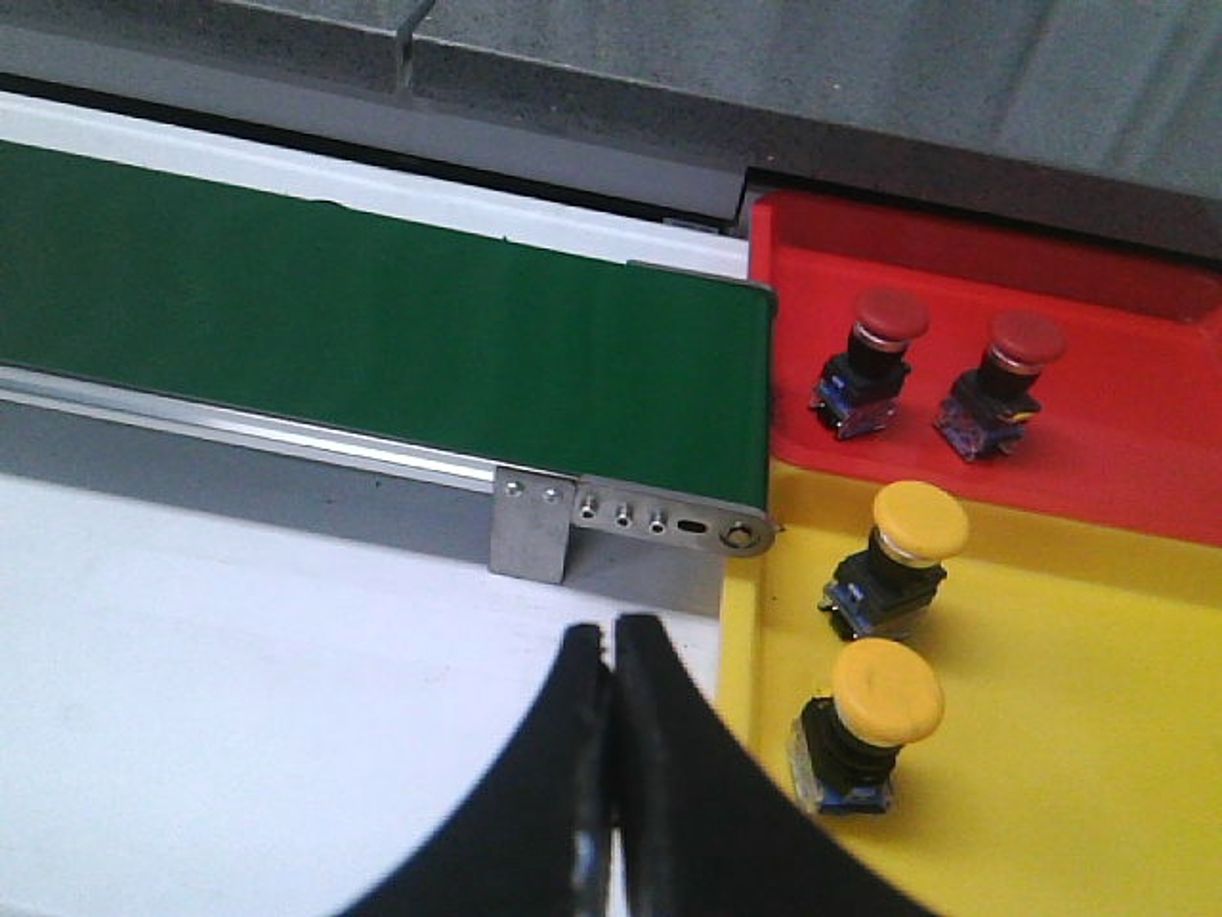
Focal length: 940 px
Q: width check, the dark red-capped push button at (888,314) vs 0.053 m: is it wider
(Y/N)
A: N.
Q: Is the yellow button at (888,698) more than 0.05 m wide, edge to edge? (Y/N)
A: N.
